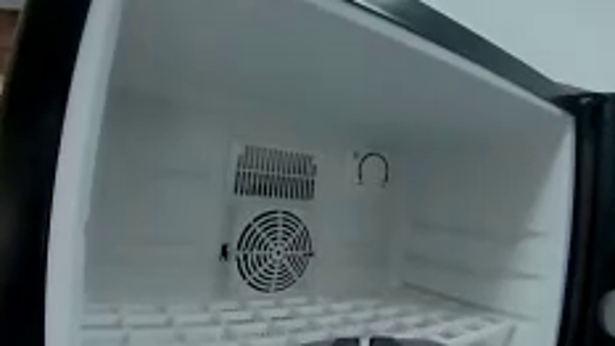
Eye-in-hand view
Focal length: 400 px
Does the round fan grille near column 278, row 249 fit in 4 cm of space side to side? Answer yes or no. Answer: no
